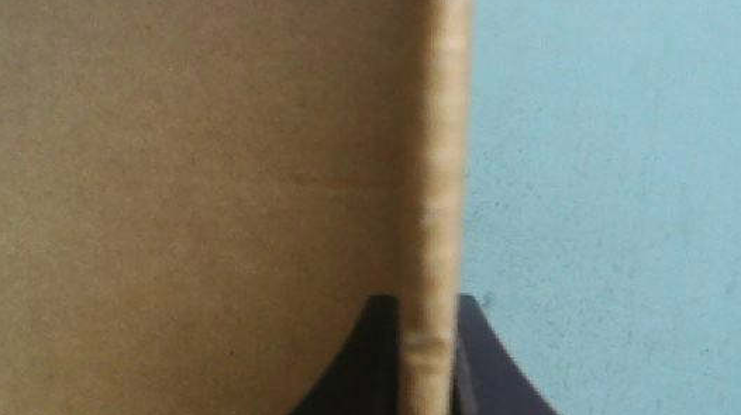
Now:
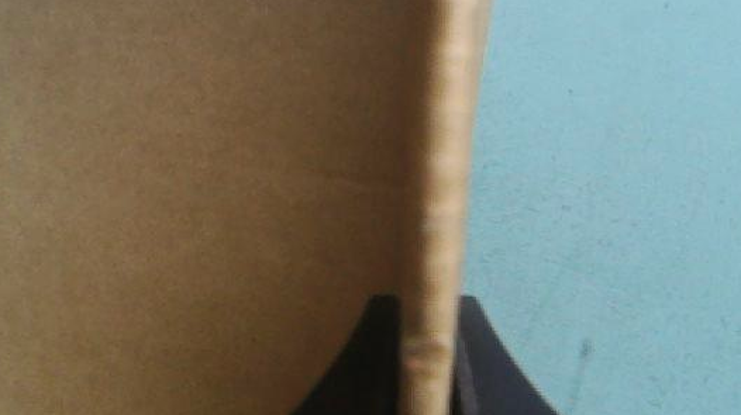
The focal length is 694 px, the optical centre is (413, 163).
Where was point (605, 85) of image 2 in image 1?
[474, 59]
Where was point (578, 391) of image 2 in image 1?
hidden
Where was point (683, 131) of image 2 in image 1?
[550, 94]
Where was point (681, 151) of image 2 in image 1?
[548, 112]
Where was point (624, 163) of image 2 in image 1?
[497, 128]
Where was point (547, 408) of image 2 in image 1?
on the gripper
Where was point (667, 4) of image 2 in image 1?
out of view
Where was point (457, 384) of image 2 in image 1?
on the gripper
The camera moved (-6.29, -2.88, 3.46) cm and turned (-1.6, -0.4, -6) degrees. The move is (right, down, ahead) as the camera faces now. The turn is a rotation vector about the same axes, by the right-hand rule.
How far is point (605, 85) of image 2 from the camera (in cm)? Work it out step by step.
Same point in image 1: (474, 59)
Lens distortion: small
With the camera's turn undone = (474, 59) rotated by (1.6, 0.4, 6) degrees = (491, 46)
Parallax in x = 491 - 605 = -114 px
Pixels from centre = 491 - 413 = 78 px
Depth = (focal length * move right - pixels from centre * move ahead) / parallax = (694 * (-6.29) - 78 * 3.46) / (-114) = (-4365.26 - 269.88) / (-114) = -4635.14 / (-114) = 40.7 cm
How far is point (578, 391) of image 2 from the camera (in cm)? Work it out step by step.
Same point in image 1: hidden, so can't triangulate
Estimated depth ≈ 36.6 cm
